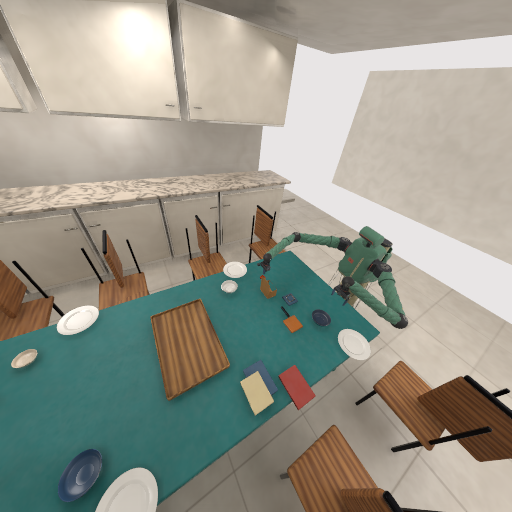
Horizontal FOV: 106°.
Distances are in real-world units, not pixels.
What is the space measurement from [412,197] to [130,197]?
680.6 cm

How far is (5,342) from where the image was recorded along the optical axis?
1350mm

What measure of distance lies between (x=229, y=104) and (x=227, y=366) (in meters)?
3.069

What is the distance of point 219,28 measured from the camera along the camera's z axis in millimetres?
2113

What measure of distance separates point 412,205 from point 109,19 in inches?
273.78

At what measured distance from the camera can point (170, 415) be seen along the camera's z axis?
113.7 cm

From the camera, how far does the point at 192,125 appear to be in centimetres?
335.9

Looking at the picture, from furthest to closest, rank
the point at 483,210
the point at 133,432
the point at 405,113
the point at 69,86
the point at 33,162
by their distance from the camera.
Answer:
the point at 405,113
the point at 483,210
the point at 33,162
the point at 69,86
the point at 133,432

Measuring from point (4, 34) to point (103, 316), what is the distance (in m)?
3.219

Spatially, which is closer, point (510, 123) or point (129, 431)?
point (129, 431)

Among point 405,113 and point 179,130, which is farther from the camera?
point 405,113

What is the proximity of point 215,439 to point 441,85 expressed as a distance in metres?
7.510

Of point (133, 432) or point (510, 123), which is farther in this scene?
point (510, 123)

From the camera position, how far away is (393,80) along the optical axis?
5156 millimetres

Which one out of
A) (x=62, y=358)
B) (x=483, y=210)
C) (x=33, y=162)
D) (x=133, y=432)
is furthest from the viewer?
(x=483, y=210)

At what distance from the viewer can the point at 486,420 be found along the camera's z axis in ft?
3.980

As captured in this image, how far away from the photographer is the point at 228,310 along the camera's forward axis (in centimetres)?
172.9

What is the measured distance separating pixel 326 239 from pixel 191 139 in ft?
9.988

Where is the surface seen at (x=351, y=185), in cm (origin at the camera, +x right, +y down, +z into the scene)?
(342.8, -253.0, 690.2)

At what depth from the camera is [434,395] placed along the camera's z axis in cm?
144.1

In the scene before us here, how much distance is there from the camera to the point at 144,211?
8.383ft

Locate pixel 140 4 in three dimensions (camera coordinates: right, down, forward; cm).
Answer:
(-106.0, -230.8, 176.5)

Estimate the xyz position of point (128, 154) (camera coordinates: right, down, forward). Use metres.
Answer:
(-2.087, -1.661, 3.148)
